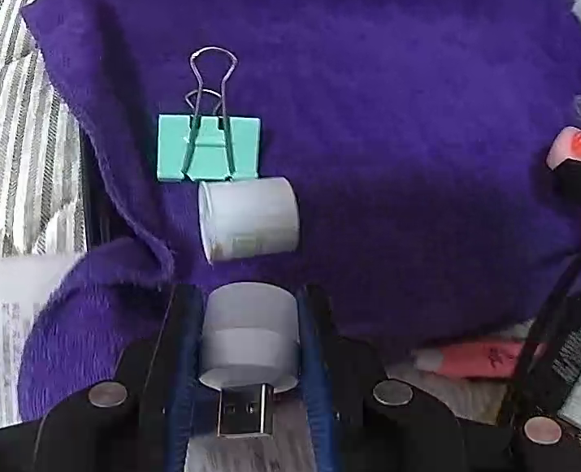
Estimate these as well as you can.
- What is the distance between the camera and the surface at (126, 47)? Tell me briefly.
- The surface at (126, 47) is at a depth of 0.221 m.
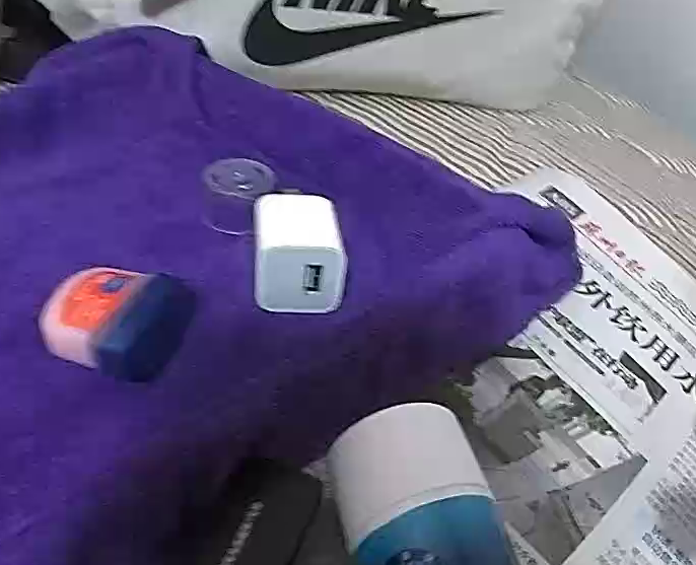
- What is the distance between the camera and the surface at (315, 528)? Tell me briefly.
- The surface at (315, 528) is at a depth of 0.148 m.
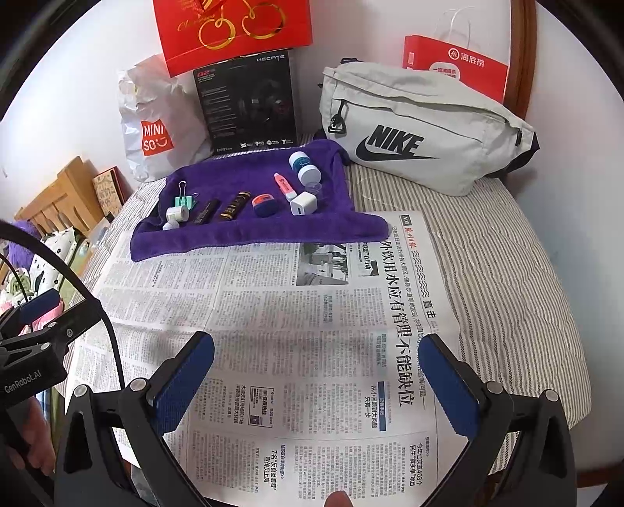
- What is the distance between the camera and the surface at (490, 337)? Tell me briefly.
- The surface at (490, 337) is at a depth of 0.213 m.
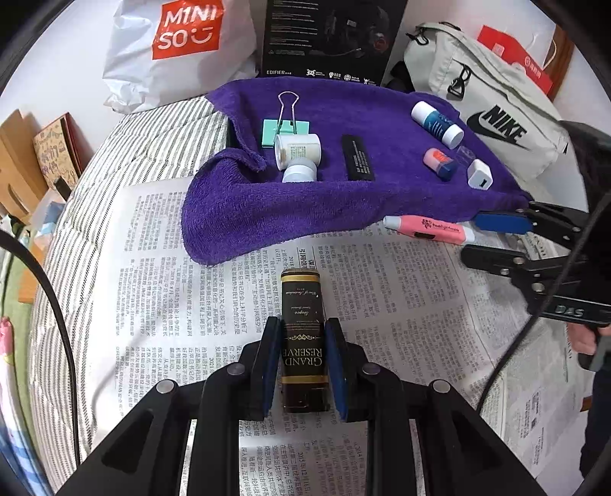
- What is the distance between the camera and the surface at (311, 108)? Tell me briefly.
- The surface at (311, 108) is at a depth of 0.237 m.
